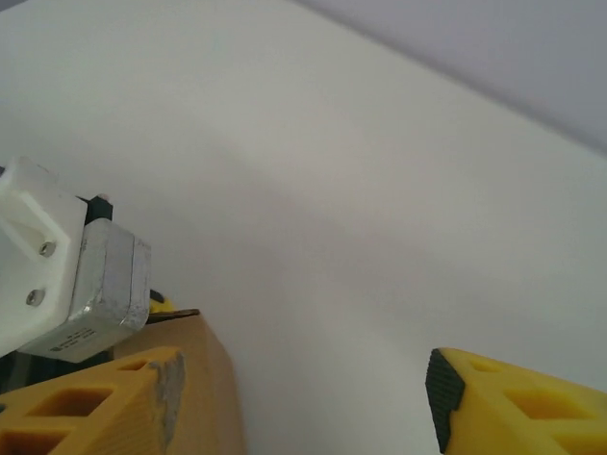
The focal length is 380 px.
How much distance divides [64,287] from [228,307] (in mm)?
171

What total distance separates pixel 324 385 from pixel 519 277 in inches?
7.26

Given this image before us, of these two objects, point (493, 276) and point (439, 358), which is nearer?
point (439, 358)

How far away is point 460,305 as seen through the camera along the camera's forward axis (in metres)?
0.296

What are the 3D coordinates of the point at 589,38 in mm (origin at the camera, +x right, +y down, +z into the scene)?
(244, -161, 318)

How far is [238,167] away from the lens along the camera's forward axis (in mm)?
363

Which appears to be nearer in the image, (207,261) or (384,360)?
(384,360)

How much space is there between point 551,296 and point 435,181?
0.453 ft

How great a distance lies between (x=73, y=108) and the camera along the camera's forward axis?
15.81 inches

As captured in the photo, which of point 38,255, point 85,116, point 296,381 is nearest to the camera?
point 38,255

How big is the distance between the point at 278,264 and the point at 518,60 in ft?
1.020

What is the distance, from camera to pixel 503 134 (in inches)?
15.40

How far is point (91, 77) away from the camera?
42.7 cm

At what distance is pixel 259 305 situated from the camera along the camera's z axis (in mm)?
295

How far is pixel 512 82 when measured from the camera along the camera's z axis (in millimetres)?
388

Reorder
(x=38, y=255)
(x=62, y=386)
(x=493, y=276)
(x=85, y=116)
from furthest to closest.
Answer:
(x=85, y=116) → (x=493, y=276) → (x=38, y=255) → (x=62, y=386)

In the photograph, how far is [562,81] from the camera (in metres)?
0.355

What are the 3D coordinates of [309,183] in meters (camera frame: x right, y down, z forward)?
(0.006, -0.042, 0.355)

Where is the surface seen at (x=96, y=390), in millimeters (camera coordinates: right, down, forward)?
(-40, 31, 71)

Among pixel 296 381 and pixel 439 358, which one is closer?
pixel 439 358

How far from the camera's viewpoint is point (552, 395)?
0.070m

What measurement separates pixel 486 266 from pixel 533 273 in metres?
0.039

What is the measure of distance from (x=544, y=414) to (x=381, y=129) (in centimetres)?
35.0
